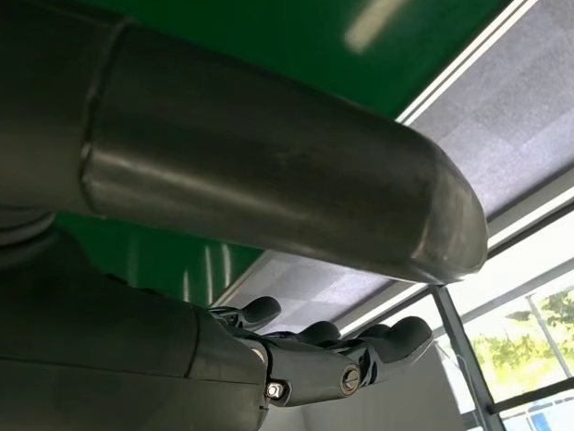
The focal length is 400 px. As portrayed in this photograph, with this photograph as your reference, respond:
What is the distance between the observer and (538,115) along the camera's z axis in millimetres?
1807

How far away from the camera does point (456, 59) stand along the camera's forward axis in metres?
0.713

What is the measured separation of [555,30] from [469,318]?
1930 millimetres

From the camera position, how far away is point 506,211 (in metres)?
2.431

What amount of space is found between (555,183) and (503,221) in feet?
1.206

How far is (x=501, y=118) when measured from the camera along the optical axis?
70.48 inches

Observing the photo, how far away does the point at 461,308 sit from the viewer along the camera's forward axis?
9.030 ft

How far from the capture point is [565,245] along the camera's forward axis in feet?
7.591

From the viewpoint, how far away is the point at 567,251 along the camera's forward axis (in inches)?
90.74

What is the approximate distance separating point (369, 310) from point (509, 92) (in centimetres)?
198.0

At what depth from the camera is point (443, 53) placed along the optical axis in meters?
0.700

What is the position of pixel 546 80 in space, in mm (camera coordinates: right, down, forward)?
(1139, -592, 1646)

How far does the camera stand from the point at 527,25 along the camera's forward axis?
4.666 ft

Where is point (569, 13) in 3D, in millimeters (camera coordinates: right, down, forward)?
(1068, -765, 1408)

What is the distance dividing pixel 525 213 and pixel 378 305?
127.6cm

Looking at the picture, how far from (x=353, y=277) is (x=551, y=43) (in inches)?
72.67

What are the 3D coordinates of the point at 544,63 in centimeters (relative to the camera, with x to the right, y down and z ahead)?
(108.2, -64.0, 157.5)
